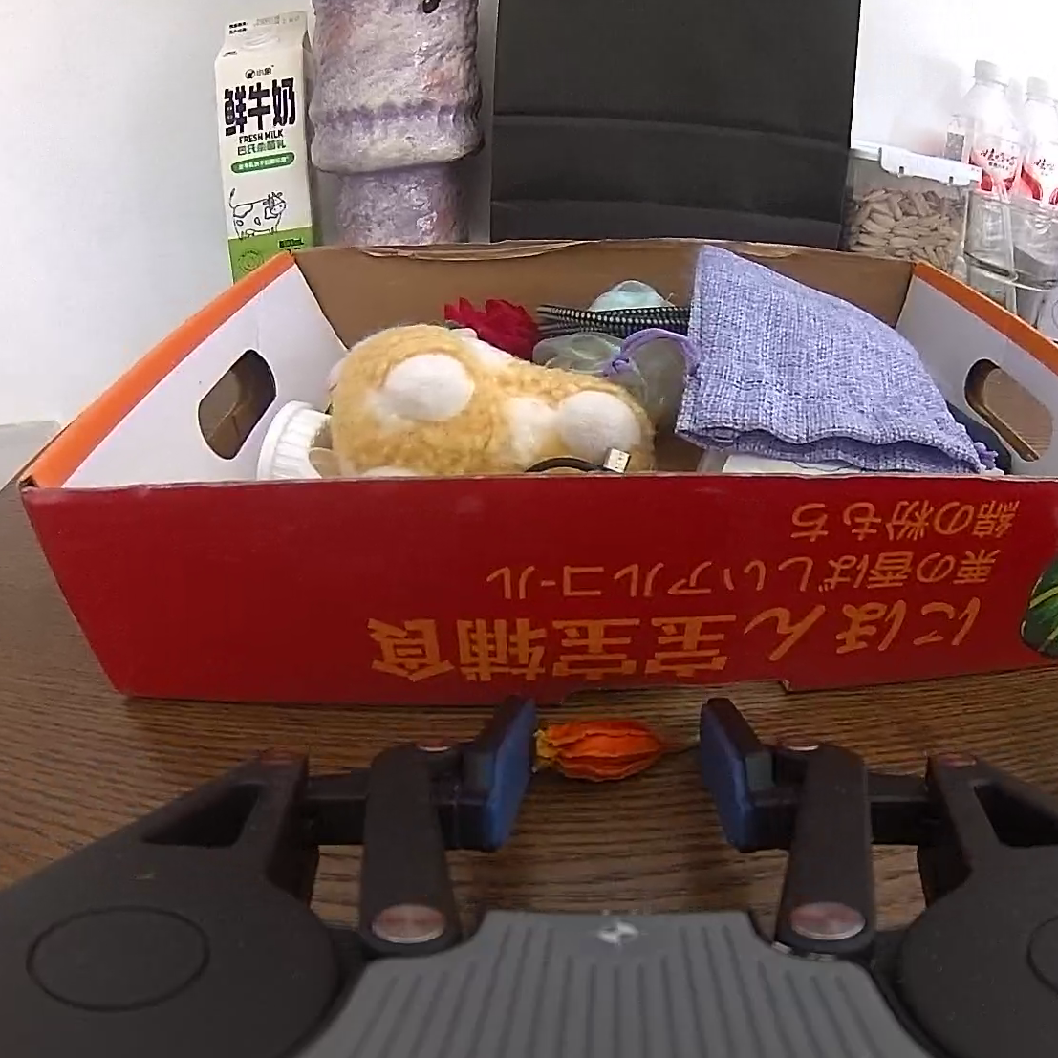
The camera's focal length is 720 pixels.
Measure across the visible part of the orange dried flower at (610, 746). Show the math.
True span ≈ 1.5 cm
Opposite edges: (610, 719), (610, 781)
Apparent span = 781 - 719 = 62 px
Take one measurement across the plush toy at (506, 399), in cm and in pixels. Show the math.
True span ≈ 9.6 cm
Opposite edges: (327, 401), (637, 398)
Apparent span = √((637 - 327)² + (401 - 398)²) = 310 px
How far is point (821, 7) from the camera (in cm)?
38.3
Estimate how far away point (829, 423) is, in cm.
19.6
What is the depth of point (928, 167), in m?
0.45
